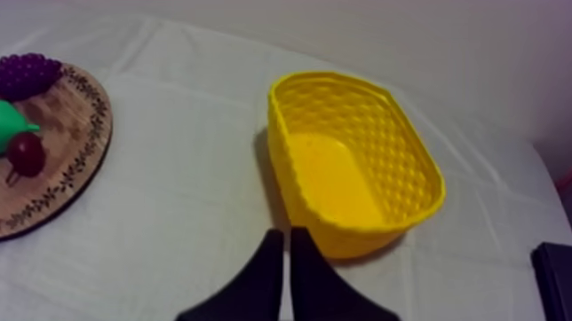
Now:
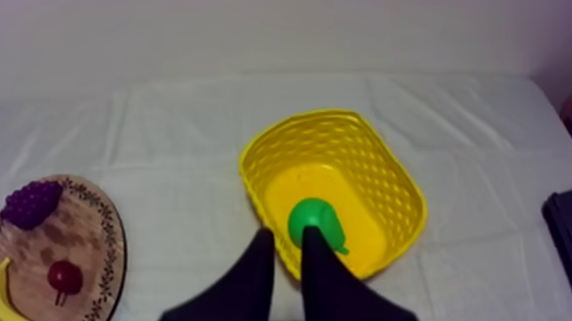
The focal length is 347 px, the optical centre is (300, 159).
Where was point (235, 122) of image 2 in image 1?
[259, 79]
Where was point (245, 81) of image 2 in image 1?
[277, 51]
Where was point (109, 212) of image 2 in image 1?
[104, 108]
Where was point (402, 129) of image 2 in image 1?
hidden
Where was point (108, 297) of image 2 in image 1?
[68, 188]
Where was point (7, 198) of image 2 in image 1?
[2, 58]
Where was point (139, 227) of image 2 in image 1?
[129, 134]
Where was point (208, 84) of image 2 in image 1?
[240, 41]
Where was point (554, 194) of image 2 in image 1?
[544, 243]
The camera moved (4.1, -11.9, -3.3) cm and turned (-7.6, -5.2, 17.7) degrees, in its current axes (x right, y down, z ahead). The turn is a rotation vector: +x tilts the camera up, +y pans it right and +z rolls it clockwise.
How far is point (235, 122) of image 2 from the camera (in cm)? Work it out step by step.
Same point in image 1: (259, 79)
Lens distortion: small
Without the rotation = (259, 79) rotated by (7.6, 5.2, -17.7) degrees = (259, 43)
Parallax in y = 43 - 122 = -79 px
Pixels from centre = 43 - 159 = -116 px
Depth = (focal length * move down - pixels from centre * move ahead) / parallax = (347 * (-11.9) - (-116) * (-3.3)) / (-79) = (-4129.3 - 382.8) / (-79) = -4512.1 / (-79) = 57.1 cm
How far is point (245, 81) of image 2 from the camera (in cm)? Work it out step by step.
Same point in image 1: (277, 51)
Lens distortion: small
Without the rotation = (277, 51) rotated by (7.6, 5.2, -17.7) degrees = (267, 8)
Parallax in y = 8 - 81 = -73 px
Pixels from centre = 8 - 159 = -151 px
Depth = (focal length * move down - pixels from centre * move ahead) / parallax = (347 * (-11.9) - (-151) * (-3.3)) / (-73) = (-4129.3 - 498.3) / (-73) = -4627.6 / (-73) = 63.4 cm
